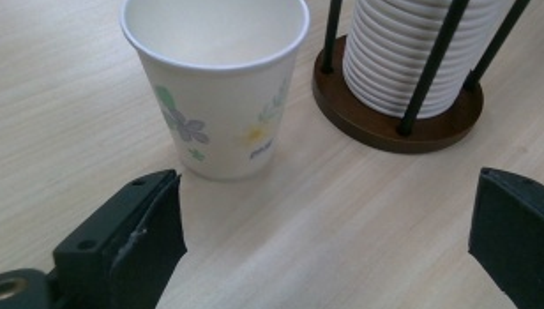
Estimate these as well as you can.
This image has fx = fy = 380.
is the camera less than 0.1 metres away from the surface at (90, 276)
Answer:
yep
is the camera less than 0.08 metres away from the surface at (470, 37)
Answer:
nope
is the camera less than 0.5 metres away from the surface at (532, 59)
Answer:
yep
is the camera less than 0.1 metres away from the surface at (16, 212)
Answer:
nope
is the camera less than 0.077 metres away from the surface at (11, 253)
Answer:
nope
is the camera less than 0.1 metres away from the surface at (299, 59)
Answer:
nope
